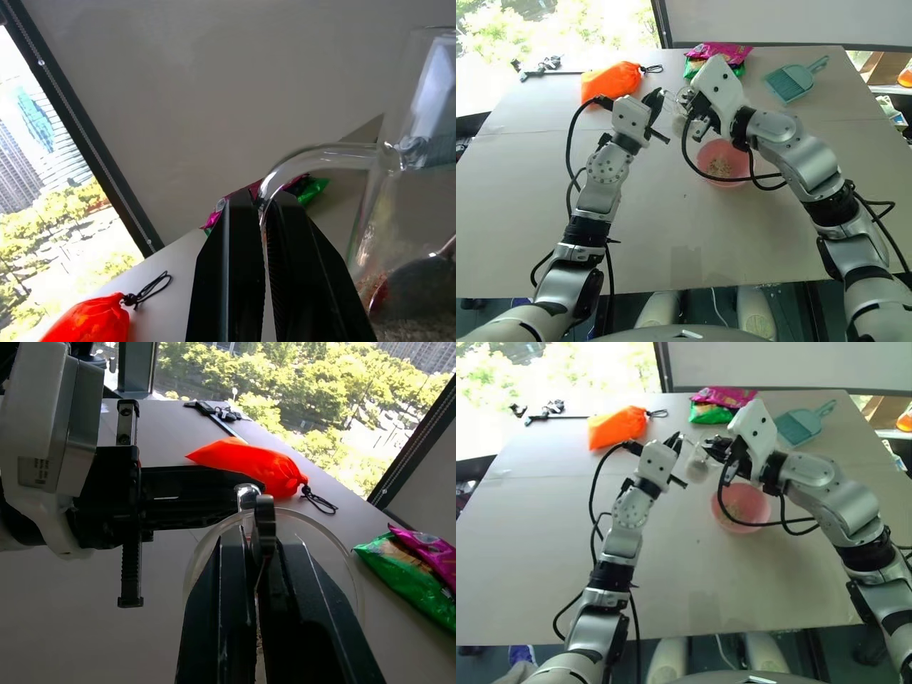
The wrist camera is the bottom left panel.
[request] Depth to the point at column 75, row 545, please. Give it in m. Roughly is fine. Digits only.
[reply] 0.14
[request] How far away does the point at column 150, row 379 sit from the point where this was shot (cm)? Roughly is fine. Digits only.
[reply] 97
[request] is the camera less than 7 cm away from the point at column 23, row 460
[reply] nope
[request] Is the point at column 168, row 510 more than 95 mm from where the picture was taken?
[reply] yep
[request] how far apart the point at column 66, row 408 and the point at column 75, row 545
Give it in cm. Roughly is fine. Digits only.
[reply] 8
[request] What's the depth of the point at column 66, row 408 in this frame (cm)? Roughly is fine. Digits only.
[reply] 9
